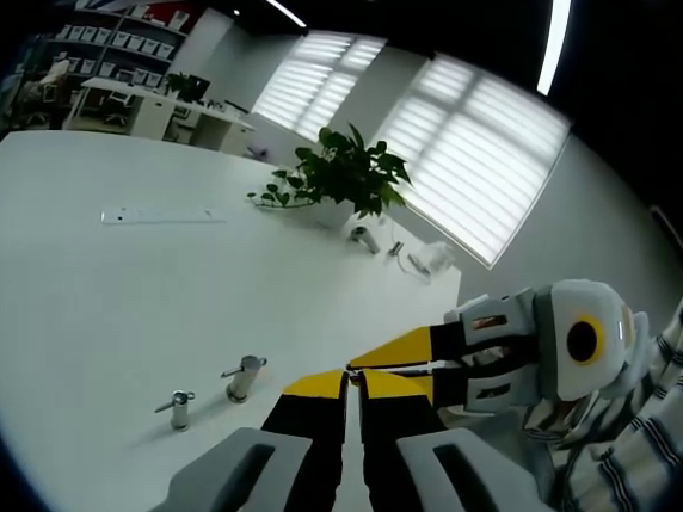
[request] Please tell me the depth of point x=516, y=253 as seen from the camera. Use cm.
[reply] 196.9 centimeters, roughly.
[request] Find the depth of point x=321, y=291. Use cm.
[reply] About 51.6 centimeters from the camera.
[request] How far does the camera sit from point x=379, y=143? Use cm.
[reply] That's 81.2 centimeters.
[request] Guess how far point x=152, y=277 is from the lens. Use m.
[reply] Estimated at 0.284 meters.
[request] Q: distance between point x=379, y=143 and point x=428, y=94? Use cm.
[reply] Looks like 217.8 centimeters.
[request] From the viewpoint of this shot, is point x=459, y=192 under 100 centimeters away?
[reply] no
